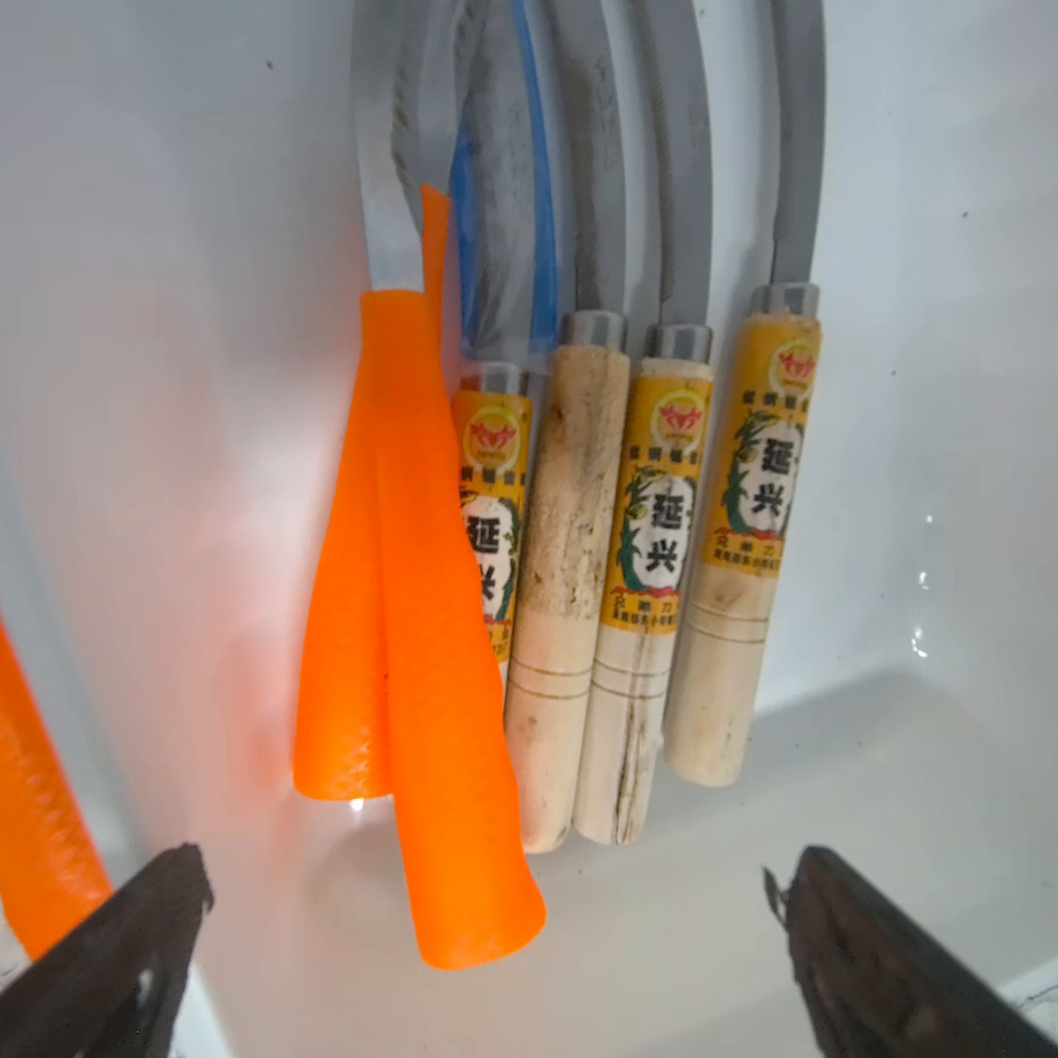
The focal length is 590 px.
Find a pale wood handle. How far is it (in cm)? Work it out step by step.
Position in the image: (564, 556)
Edge pixels: (517, 593), (599, 604)
Span in the image = sqrt((599 - 517)**2 + (604 - 593)**2) = 83 px
Real span ~ 2.1 cm
Distance from the camera = focal length * real span / span in the image = 590 * 2.1 / 83 = 14.9 cm
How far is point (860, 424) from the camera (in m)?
0.18
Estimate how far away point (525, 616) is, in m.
0.15
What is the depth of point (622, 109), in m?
0.15
